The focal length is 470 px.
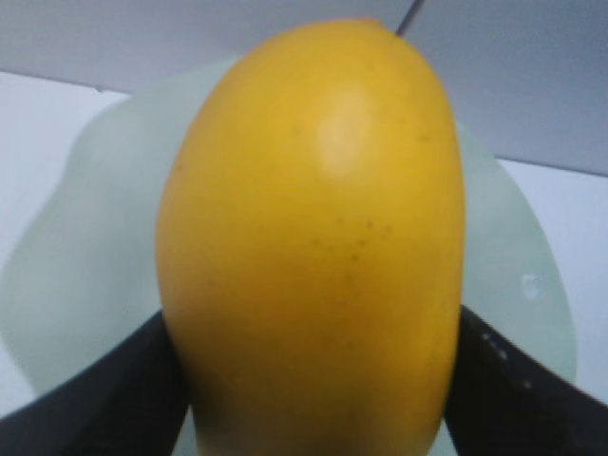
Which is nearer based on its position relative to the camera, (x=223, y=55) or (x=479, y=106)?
(x=223, y=55)

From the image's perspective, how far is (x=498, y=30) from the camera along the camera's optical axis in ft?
0.678

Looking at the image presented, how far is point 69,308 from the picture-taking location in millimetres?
191

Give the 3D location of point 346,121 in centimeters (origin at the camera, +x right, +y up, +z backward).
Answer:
(0.6, 1.4, -7.2)

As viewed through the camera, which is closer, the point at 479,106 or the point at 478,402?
the point at 478,402

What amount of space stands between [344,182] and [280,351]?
3.1 cm

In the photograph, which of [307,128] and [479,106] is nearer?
[307,128]

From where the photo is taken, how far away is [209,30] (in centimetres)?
20.9

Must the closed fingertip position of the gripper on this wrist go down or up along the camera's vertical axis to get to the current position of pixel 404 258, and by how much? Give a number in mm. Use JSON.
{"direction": "up", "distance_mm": 24}

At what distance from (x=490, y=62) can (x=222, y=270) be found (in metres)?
0.195

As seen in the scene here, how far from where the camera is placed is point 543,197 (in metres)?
0.284

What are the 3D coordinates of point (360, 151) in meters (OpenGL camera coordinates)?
(0.009, 0.009, -0.073)

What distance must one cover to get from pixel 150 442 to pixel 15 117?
0.190 m

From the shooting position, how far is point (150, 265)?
195 millimetres

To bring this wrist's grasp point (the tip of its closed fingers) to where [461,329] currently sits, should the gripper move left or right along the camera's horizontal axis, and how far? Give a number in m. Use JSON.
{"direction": "right", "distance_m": 0.032}

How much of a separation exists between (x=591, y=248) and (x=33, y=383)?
0.950ft

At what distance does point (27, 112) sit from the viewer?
0.734ft

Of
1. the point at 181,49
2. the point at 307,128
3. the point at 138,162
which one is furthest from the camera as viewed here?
the point at 181,49

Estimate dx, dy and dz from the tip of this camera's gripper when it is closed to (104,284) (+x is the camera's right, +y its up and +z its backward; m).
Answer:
(-0.084, 0.002, -0.072)

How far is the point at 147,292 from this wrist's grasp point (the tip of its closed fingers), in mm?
98

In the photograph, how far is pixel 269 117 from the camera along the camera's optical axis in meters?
0.074

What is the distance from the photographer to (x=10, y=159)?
0.696 feet

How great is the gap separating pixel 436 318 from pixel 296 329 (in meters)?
0.027

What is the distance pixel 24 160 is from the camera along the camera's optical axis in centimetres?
21.3

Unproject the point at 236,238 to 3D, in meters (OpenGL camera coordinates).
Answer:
(-0.011, -0.005, -0.077)

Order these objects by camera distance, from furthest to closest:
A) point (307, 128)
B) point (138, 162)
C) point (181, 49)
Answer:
1. point (181, 49)
2. point (138, 162)
3. point (307, 128)
